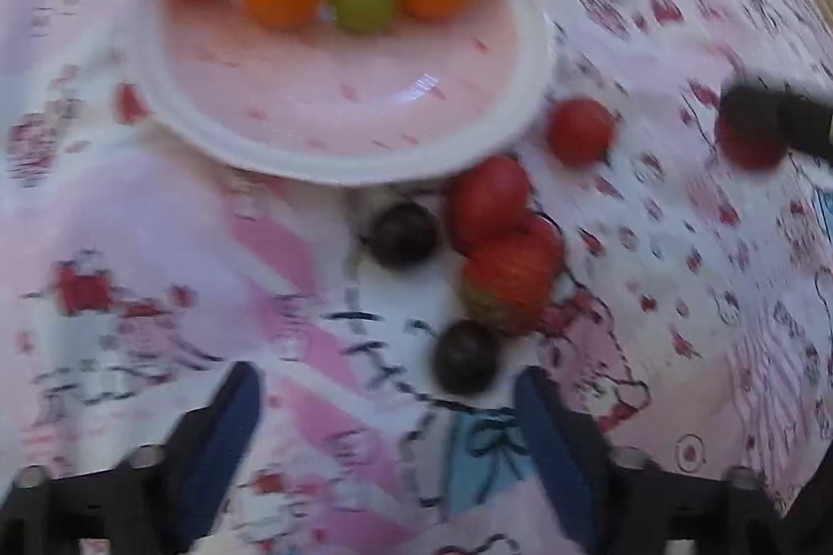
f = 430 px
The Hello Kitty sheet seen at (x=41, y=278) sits 12.0 cm from the camera.
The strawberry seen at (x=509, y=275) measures 3.0 cm across.
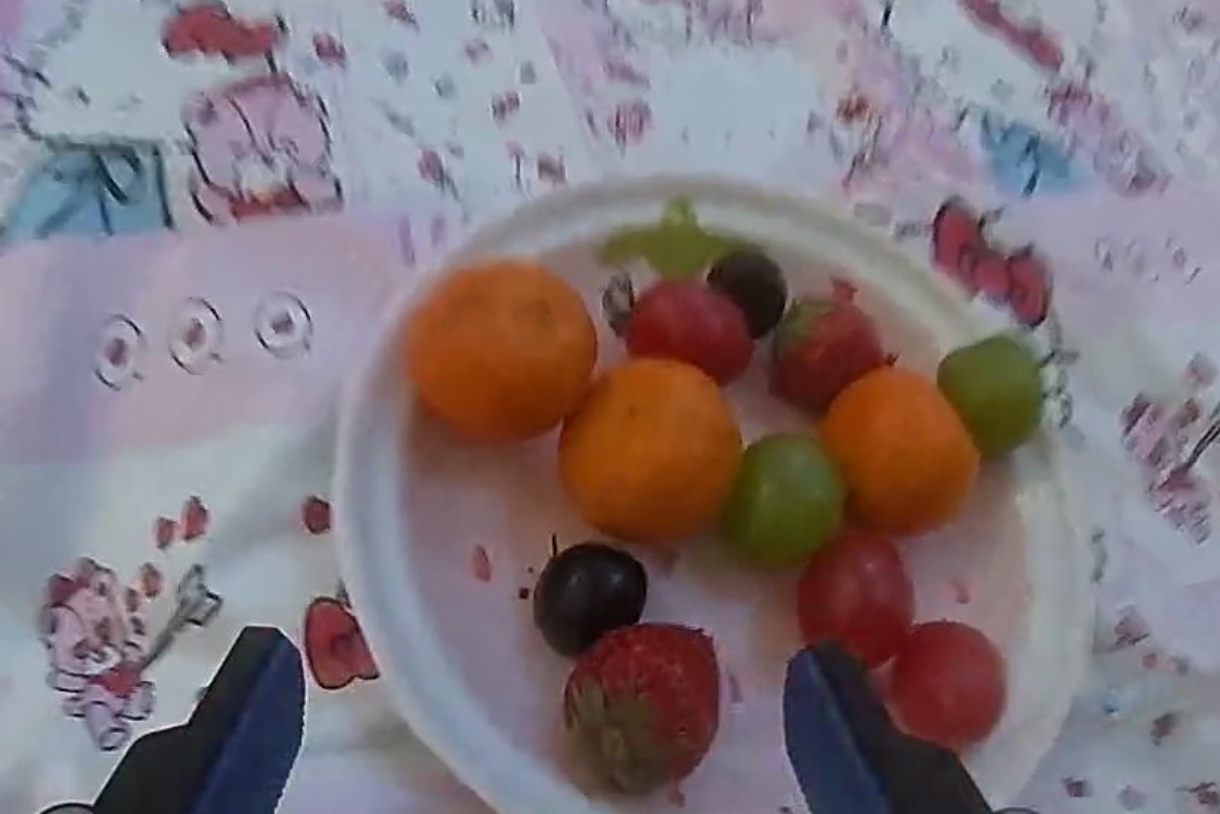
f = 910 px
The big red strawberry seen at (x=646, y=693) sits 18.1 cm from the camera.
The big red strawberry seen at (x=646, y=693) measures 3.4 cm across.
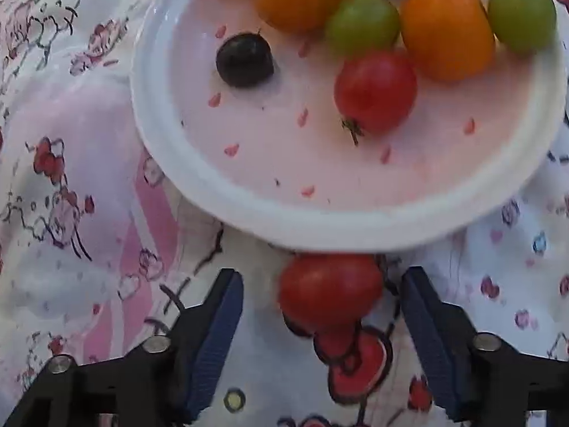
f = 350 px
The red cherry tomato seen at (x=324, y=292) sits 10.7 cm from the camera.
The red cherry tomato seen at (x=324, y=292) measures 3.3 cm across.
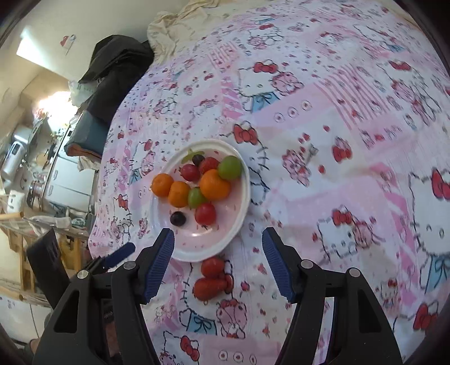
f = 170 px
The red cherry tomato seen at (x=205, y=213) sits 24.2 cm from the camera.
